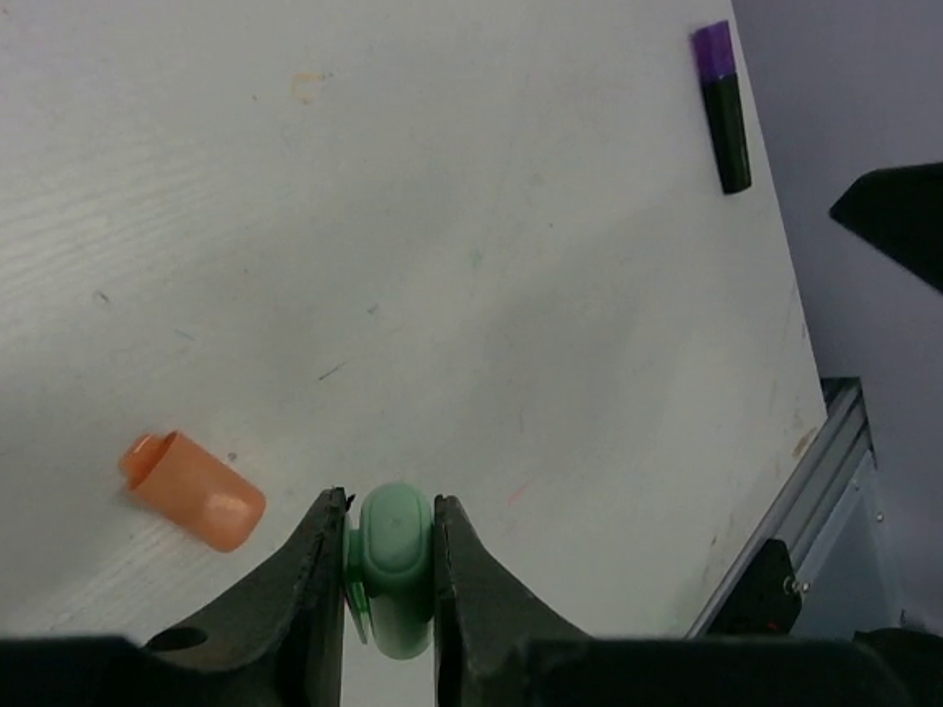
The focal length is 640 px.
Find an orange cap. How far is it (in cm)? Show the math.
Location: (173, 474)
Edges: (133, 446), (250, 531)
Apparent size = √((250 − 133)² + (531 − 446)²) = 145 px
Physical size ≈ 4.6 cm
Depth = focal length × physical size ÷ apparent size = 640 × 4.6 ÷ 145 = 20.3 cm
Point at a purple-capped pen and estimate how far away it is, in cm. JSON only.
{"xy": [712, 41], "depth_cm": 39.6}
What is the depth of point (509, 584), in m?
0.093
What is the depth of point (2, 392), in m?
0.181
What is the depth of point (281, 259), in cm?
23.3
